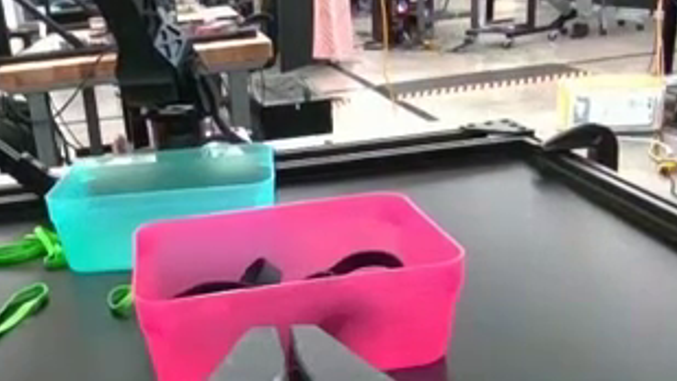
the spot at (636, 40) observed depth: 165.1 in
3D distance between the spot at (428, 281) and the spot at (441, 44): 160.1 in
the spot at (152, 62) depth (from camera): 26.2 in
the spot at (88, 224) depth value: 22.7 in
